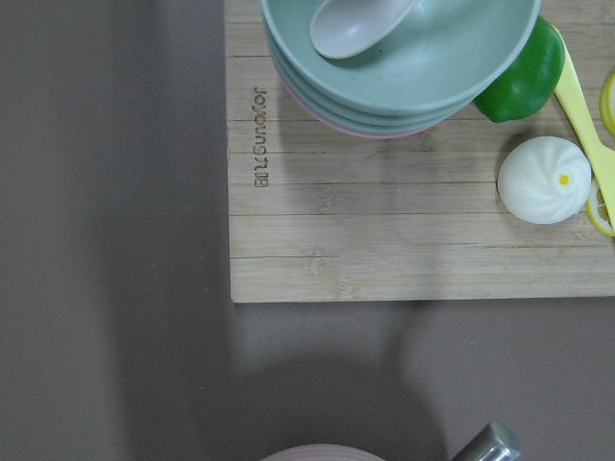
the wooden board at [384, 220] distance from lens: 32.1 centimetres.
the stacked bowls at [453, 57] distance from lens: 24.4 centimetres.
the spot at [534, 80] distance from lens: 27.0 centimetres.
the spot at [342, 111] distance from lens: 22.1 centimetres.
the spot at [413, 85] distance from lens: 24.6 centimetres.
